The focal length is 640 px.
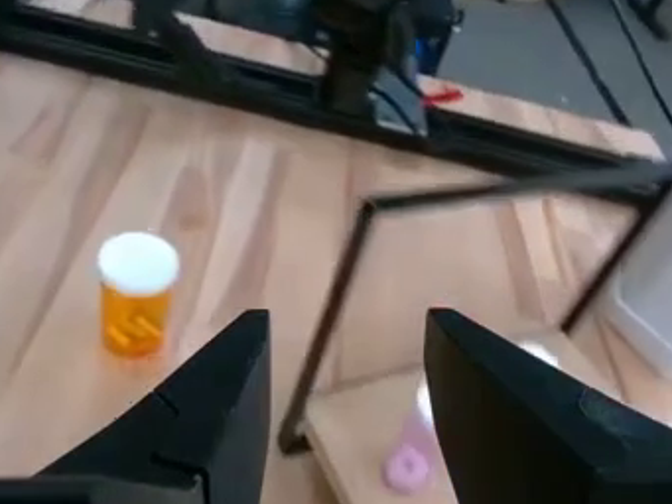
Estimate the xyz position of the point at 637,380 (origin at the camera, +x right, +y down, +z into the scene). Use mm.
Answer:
(220, 94, 482)

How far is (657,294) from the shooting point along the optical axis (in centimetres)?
48.0

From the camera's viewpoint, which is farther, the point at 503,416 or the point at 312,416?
the point at 312,416

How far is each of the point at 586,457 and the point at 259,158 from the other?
1.727ft

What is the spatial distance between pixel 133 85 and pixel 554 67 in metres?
2.973

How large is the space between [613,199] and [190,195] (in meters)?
0.434

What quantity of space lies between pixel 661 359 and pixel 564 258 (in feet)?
0.386

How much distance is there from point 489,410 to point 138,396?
315mm

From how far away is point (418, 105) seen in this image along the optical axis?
0.643m

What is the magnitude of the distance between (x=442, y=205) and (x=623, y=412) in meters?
0.195

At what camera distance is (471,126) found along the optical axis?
0.675 metres

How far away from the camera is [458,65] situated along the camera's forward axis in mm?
2904

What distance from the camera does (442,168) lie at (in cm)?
63.6

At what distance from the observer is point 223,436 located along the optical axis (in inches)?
2.52

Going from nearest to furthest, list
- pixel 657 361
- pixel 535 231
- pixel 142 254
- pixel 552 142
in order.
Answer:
pixel 142 254 → pixel 657 361 → pixel 535 231 → pixel 552 142

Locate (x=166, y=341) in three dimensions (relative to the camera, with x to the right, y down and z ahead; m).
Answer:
(-0.106, 0.056, 0.396)

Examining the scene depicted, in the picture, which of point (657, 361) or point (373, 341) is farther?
point (657, 361)

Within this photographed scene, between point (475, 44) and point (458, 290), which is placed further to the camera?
point (475, 44)

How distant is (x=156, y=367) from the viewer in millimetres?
381

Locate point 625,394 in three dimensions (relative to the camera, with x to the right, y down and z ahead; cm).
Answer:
(20.6, 10.1, 46.9)

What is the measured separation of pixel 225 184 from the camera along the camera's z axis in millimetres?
529

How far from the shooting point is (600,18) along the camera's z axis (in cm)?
390.9

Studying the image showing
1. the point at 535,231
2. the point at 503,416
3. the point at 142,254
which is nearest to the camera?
the point at 503,416
